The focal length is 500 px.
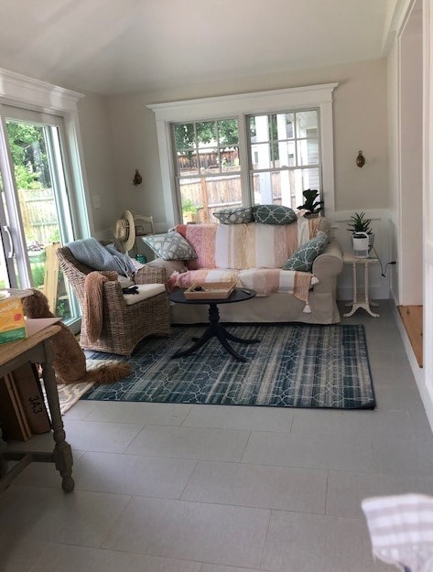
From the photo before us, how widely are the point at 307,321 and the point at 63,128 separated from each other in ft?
9.53

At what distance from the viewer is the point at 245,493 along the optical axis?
2.14 metres

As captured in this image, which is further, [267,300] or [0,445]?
[267,300]

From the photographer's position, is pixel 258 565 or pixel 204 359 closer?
pixel 258 565

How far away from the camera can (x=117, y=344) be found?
388 centimetres

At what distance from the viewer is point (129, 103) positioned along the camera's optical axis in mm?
5418

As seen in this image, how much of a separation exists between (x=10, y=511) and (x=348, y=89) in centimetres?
451

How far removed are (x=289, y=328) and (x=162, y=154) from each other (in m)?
2.43

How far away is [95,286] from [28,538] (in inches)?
83.4

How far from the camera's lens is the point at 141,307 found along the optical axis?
13.2ft

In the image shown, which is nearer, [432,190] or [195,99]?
[432,190]

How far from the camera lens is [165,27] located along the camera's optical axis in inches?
171

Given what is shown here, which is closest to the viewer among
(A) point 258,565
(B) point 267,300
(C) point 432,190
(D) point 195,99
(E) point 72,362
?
(A) point 258,565

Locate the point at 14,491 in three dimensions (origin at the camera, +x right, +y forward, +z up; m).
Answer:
(-0.94, 2.31, -0.95)

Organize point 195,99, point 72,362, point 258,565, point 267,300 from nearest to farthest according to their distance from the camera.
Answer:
1. point 258,565
2. point 72,362
3. point 267,300
4. point 195,99

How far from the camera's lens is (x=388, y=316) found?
4.44 m

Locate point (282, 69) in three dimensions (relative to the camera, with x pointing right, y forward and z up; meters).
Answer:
(0.66, 4.95, 2.17)

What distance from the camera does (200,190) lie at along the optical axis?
5539 mm

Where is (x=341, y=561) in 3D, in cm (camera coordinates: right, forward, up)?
(43, 171, -95)

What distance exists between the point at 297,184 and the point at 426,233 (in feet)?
9.43

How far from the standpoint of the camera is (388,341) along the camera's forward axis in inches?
149

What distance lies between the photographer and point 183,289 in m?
4.32

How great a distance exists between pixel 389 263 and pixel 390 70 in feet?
5.87
